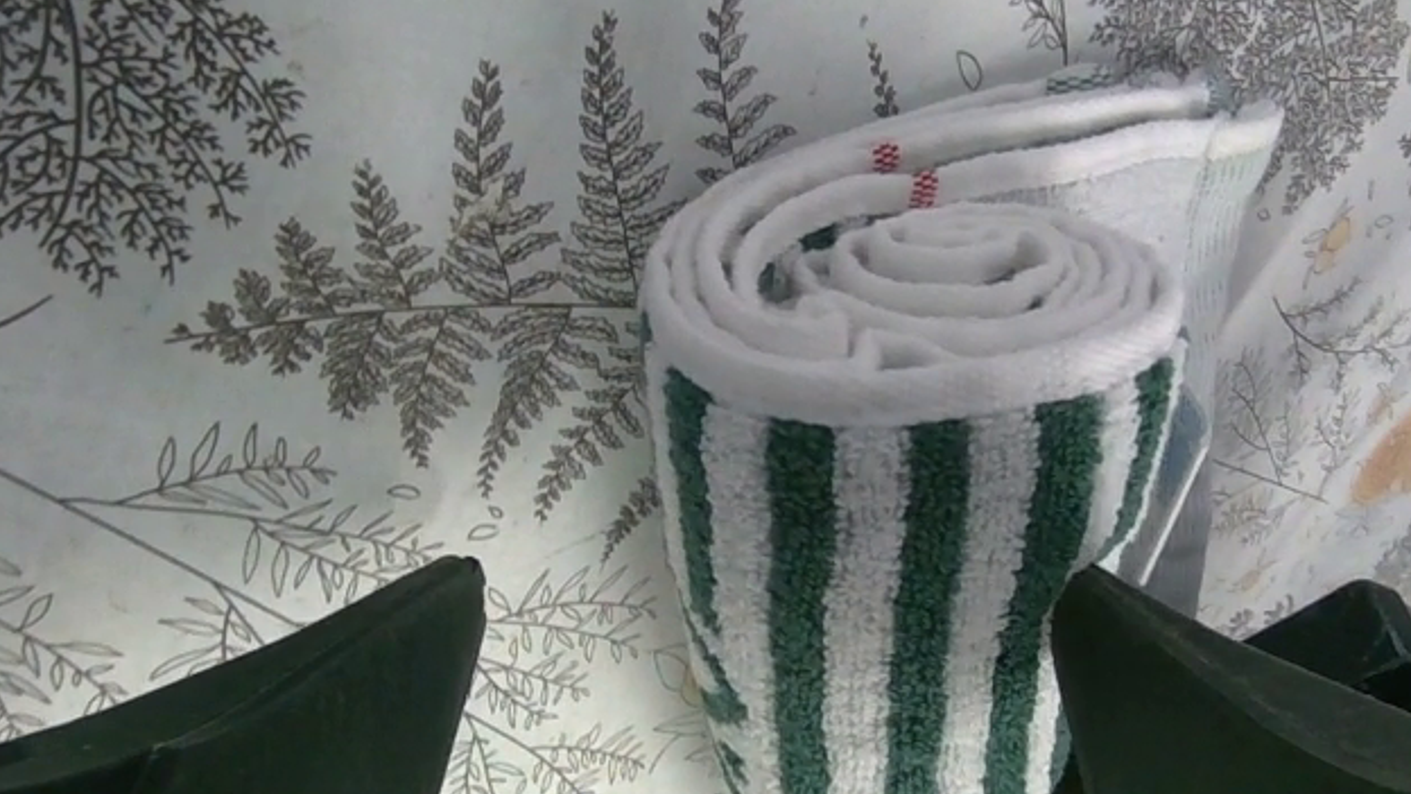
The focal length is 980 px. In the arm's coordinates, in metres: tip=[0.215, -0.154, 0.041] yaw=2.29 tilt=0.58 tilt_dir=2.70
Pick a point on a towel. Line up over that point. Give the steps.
Towel: at (919, 351)
Going straight down, the gripper lands at: (763, 580)
Offset right in the picture ~ 0.018 m
Offset up in the picture ~ 0.040 m
Picture right, in the arm's axes = (cos(yaw), sin(yaw)) = (cos(2.29), sin(2.29)) = (-0.659, 0.752)
Picture up, in the arm's axes = (-sin(yaw), cos(yaw)) = (-0.752, -0.659)
Move = offset right * picture right + offset up * picture up = 0.018 * (-0.659, 0.752) + 0.040 * (-0.752, -0.659) = (-0.042, -0.013) m
Target = tip + move = (0.215, -0.154) + (-0.042, -0.013) = (0.173, -0.167) m
Distance to move = sqrt((-0.042)**2 + (-0.013)**2) = 0.044 m
Lined up before the move (within 0.02 m)? 0.044 >= 0.02, so no
